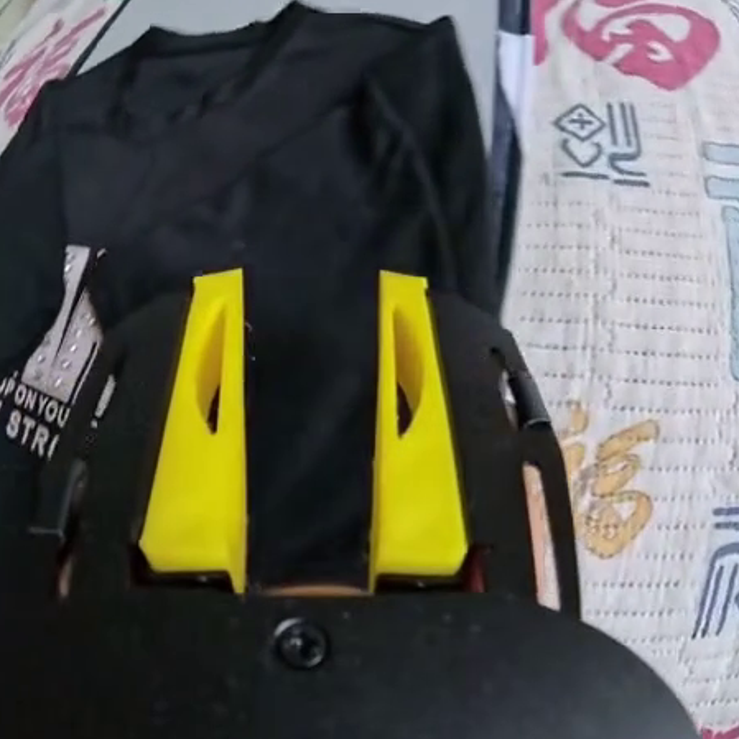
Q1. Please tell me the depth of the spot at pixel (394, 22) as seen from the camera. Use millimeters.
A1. 427 mm from the camera.

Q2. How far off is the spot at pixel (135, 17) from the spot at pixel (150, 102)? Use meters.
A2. That's roughly 0.334 m.

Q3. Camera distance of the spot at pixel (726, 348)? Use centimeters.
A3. That's 32.1 cm.

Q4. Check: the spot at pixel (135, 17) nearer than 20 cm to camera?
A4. no

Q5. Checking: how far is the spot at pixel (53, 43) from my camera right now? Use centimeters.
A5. 71.4 cm, roughly.

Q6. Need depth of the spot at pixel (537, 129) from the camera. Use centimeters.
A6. The spot at pixel (537, 129) sits about 39.4 cm away.

